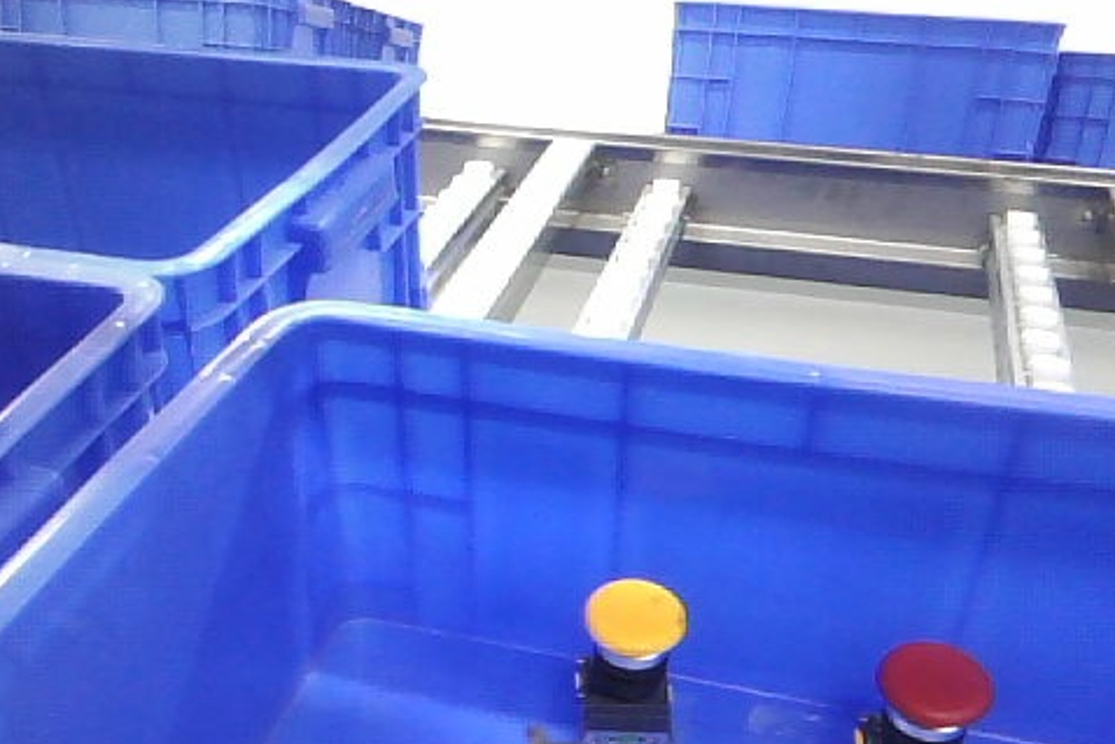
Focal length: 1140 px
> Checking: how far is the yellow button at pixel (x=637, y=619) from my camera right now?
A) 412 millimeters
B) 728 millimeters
A
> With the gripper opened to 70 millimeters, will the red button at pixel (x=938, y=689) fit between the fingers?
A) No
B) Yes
B
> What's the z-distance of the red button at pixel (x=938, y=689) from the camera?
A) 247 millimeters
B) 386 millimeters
B
